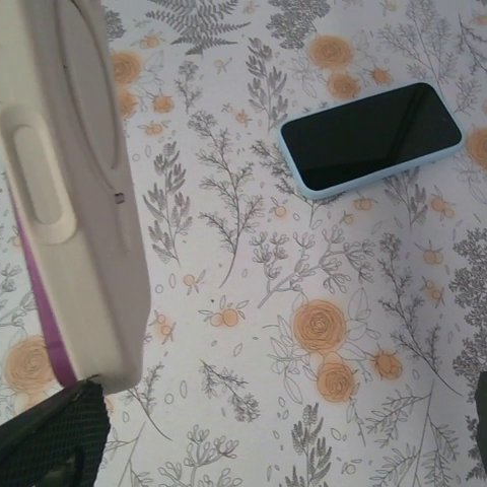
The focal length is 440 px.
Which way does the cream phone case at [42, 56] need to move relative to the camera to reach the light blue case at [435, 156], farther or closer? farther
Given that the cream phone case at [42, 56] won't move, must the light blue case at [435, 156] go left or right to reach it? left
